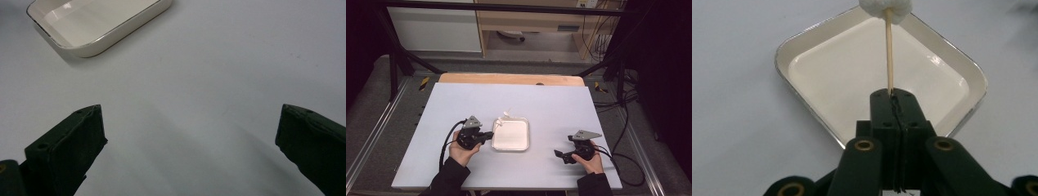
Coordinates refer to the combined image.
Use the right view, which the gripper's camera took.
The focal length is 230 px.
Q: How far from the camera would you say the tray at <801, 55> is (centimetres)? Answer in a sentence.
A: The tray at <801, 55> is at a depth of 21 cm.
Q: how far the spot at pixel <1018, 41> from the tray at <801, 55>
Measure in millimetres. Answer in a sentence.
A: Between the spot at pixel <1018, 41> and the tray at <801, 55>, the distance is 257 mm.
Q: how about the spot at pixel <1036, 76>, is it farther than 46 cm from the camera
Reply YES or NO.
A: NO
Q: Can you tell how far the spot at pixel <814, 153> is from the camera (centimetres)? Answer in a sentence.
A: The depth of the spot at pixel <814, 153> is 17 cm.
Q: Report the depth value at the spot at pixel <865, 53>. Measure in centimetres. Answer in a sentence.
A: Looking through the camera, the spot at pixel <865, 53> is about 23 cm away.
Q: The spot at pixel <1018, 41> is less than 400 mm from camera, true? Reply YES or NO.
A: YES
